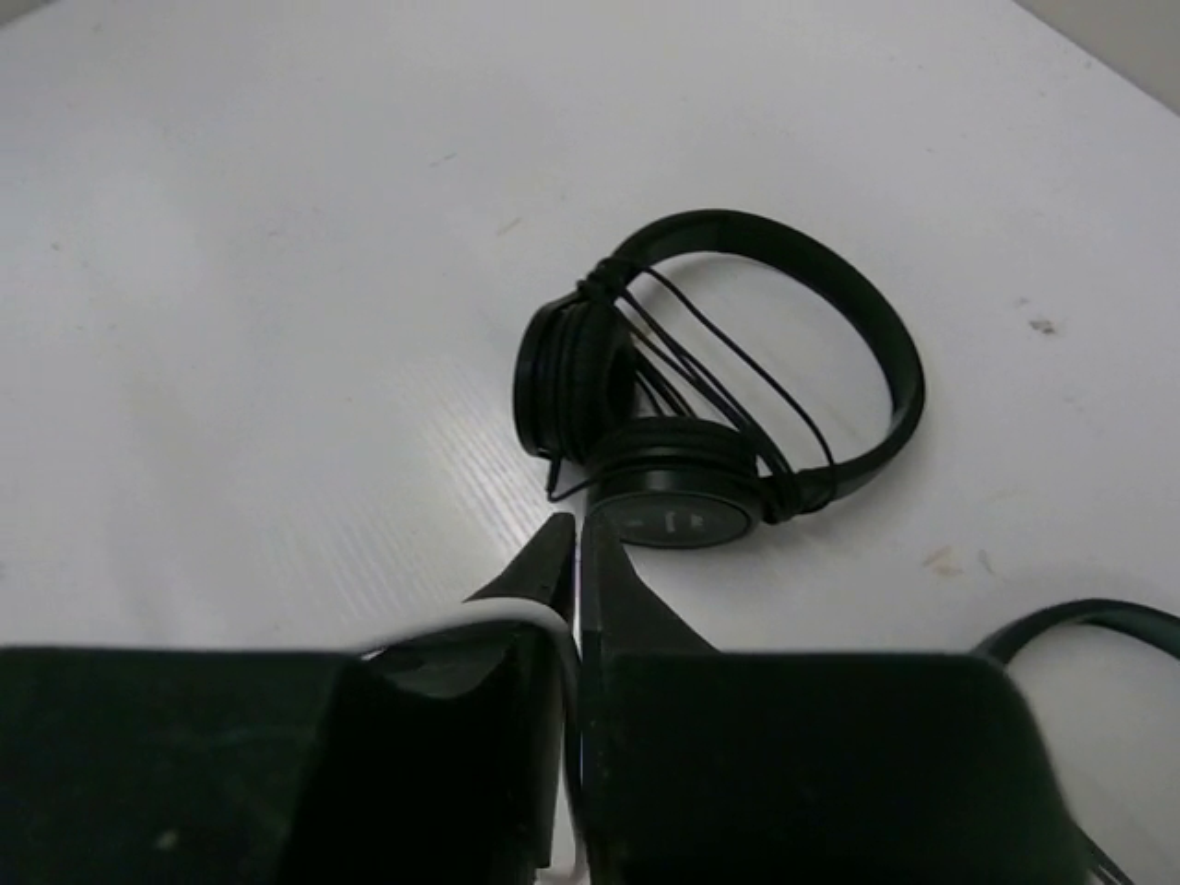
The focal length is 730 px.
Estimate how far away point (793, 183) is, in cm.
37.6
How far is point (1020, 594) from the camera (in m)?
0.287
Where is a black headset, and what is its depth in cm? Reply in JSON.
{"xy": [673, 478], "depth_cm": 25.4}
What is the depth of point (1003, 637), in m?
0.257
